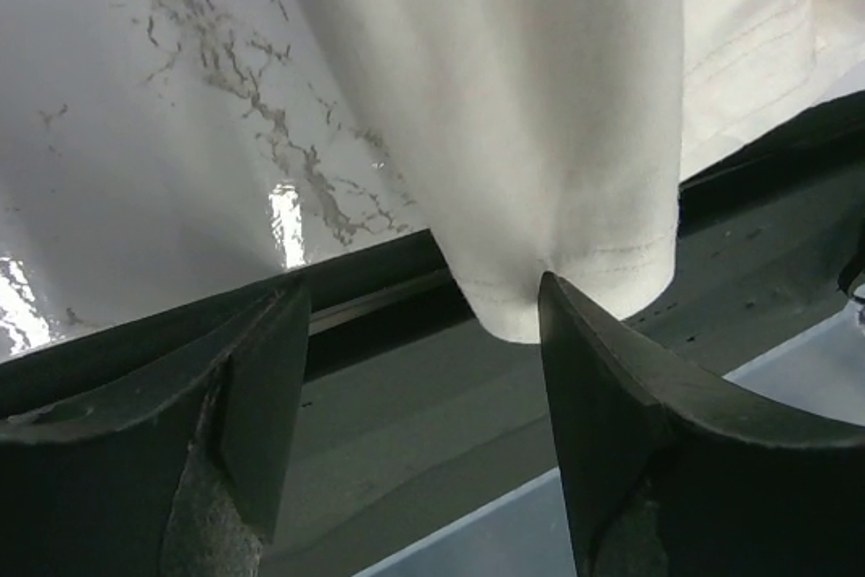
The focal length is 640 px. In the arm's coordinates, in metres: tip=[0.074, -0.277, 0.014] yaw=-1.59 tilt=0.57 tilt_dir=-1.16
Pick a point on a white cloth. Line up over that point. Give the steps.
White cloth: at (524, 20)
Spot straight below the gripper: (401, 272)
Gap right in the image ≈ 0.021 m
Gap up in the image ≈ 0.063 m
Image right, in the arm's axes = (cos(yaw), sin(yaw)) = (cos(-1.59), sin(-1.59)) = (-0.019, -1.000)
Image up, in the arm's axes = (-sin(yaw), cos(yaw)) = (1.000, -0.019)
Move = gap right × image right + gap up × image up = 0.021 × (-0.019, -1.000) + 0.063 × (1.000, -0.019) = (0.063, -0.022) m
Target = tip + move = (0.074, -0.277) + (0.063, -0.022) = (0.137, -0.299) m
Length of the move = √(0.063² + (-0.022)²) = 0.067 m
Already lined up (within 0.02 m)? 0.067 ≥ 0.02, so no
